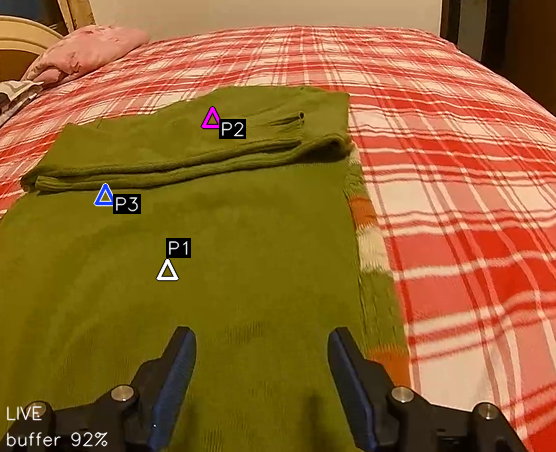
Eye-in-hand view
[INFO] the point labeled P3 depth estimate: 10.9 in
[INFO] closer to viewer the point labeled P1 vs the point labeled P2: The point labeled P1
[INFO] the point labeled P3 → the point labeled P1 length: 5.7 in
